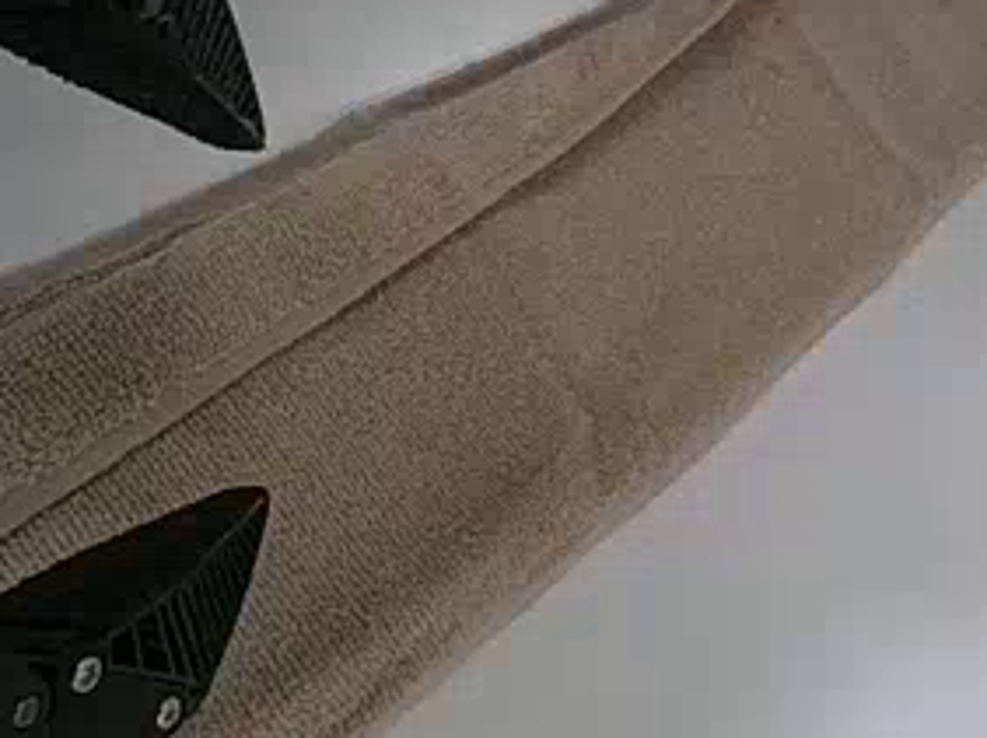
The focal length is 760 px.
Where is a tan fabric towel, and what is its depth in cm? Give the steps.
Position in the image: (439, 330)
Edge pixels: (419, 91), (617, 523)
Apparent span = √((617 - 419)² + (523 - 91)²) = 475 px
Real span ≈ 15.6 cm
Depth = focal length · real span / apparent span = 760 · 15.6 / 475 = 25.0 cm
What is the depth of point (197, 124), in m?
0.17
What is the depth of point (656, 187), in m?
0.28
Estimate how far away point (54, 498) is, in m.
0.18
